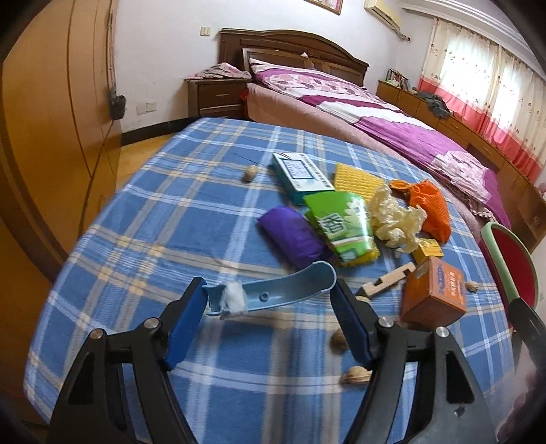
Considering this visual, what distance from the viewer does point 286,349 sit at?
123 mm

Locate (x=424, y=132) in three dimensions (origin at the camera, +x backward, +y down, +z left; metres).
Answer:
(-1.162, -0.715, -1.168)

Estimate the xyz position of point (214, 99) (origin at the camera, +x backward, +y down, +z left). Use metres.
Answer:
(-1.354, -0.961, 0.432)

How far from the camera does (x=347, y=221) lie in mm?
154

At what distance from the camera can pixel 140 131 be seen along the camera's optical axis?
57.29 inches

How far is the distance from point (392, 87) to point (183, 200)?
3.641 metres

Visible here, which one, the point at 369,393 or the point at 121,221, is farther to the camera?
the point at 121,221

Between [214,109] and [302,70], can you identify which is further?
[302,70]

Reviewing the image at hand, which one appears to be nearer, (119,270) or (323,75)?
(119,270)

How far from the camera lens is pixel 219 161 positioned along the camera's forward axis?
0.902 feet

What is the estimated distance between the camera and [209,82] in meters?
1.233

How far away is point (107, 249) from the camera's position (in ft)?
0.495

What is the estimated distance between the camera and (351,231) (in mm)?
148

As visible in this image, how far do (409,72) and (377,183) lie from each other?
3.815 m

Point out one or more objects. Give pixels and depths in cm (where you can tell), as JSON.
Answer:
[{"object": "teal box", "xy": [300, 176], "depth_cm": 23.5}, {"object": "orange net bag", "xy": [430, 205]}, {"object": "wooden block", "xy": [387, 283], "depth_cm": 15.7}, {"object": "orange box", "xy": [435, 295], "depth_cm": 11.3}, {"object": "purple bag", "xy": [293, 236], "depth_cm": 16.9}, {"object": "checked tablecloth", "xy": [170, 222], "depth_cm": 18.7}]

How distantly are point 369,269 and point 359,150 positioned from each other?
0.308 metres

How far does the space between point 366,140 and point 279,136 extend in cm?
64.2

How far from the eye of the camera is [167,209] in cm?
19.8
